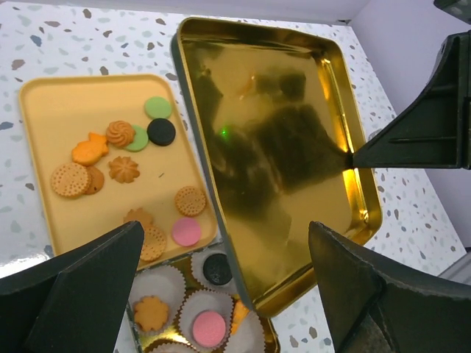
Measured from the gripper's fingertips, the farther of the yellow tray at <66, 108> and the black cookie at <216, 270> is the yellow tray.
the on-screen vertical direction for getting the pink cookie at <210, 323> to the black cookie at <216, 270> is up
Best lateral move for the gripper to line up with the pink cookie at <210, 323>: left.
